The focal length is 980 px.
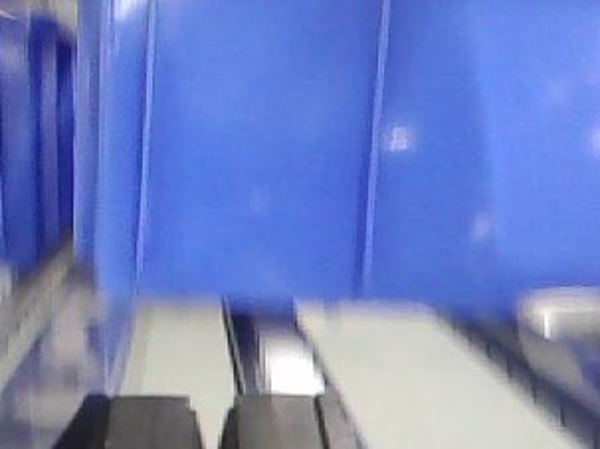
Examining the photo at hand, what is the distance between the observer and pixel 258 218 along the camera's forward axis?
446mm

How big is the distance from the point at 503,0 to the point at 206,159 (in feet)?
0.487

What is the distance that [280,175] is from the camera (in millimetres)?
443

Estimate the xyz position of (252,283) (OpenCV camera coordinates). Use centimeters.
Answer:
(-2.2, 2.7, 45.4)

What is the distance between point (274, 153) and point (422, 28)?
0.279ft

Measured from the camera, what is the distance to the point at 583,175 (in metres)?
0.474

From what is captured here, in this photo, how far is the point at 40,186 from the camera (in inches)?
26.33

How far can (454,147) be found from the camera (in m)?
0.456

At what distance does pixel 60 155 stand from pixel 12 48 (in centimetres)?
8.8

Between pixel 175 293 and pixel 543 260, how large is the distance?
172mm

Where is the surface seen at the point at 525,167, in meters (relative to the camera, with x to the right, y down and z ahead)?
(0.103, -0.027, 0.466)

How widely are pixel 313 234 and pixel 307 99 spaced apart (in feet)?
0.204

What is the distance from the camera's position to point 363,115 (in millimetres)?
445

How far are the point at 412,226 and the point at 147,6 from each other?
0.157m

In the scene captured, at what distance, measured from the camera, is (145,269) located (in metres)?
0.443

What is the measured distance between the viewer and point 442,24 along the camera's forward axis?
44.0 cm

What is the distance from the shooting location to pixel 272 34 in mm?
425

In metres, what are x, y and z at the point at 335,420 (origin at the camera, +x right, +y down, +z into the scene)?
(0.003, 0.019, 0.100)
